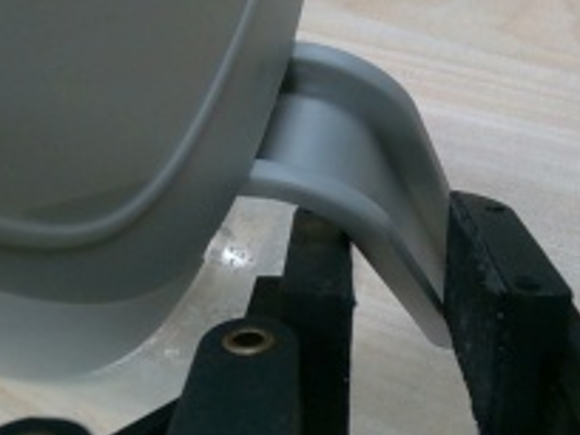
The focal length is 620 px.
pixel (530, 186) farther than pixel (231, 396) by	10.0 centimeters
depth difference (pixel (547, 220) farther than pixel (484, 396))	7.8 centimeters
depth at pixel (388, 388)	15.1 centimeters
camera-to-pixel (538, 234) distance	15.5 centimeters
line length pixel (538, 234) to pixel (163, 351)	10.7 centimeters
